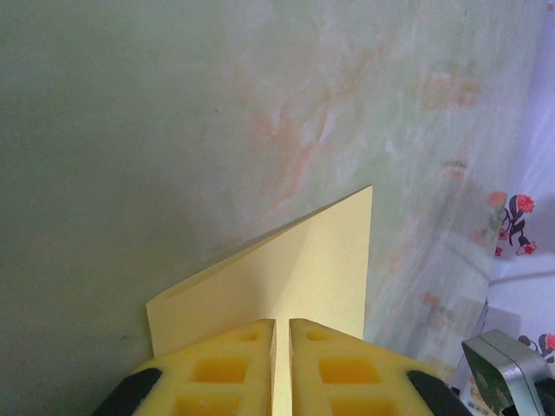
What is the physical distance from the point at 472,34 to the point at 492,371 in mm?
191

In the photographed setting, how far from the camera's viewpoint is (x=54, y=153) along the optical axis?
0.165ft

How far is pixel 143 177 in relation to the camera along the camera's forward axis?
62 mm

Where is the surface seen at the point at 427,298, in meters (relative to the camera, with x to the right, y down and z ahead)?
(0.110, 0.067, 0.249)

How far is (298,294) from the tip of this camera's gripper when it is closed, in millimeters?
16

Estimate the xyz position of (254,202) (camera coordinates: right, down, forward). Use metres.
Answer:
(-0.006, -0.001, 0.086)

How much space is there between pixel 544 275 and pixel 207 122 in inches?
26.08

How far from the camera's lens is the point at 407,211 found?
174 mm

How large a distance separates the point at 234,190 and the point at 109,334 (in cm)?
3.9

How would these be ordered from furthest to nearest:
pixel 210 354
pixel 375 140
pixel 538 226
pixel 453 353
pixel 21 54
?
pixel 538 226 → pixel 453 353 → pixel 375 140 → pixel 210 354 → pixel 21 54

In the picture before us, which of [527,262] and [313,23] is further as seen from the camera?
[527,262]

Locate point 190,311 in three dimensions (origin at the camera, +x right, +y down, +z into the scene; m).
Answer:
(-0.020, 0.023, 0.076)

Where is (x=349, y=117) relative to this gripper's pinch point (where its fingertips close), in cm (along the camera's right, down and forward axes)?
(2.2, -6.0, 1.7)

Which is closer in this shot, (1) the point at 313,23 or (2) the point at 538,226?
(1) the point at 313,23

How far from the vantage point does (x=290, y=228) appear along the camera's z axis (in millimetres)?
99

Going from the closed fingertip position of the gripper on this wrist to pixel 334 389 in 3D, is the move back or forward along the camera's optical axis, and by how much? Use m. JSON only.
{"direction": "back", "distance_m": 0.037}

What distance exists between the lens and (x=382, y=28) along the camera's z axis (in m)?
0.118

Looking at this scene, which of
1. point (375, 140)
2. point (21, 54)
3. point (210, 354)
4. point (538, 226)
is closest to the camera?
point (21, 54)

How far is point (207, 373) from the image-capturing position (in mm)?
70

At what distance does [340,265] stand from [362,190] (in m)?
0.030

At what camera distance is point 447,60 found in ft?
0.578

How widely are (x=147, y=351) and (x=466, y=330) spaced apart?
0.498m

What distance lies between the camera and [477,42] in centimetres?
21.3

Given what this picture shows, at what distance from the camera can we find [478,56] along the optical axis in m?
0.222

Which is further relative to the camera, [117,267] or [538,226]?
[538,226]

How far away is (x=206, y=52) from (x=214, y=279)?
0.049 m

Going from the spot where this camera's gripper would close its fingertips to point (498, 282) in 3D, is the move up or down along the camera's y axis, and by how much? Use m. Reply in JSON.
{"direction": "down", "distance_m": 0.103}
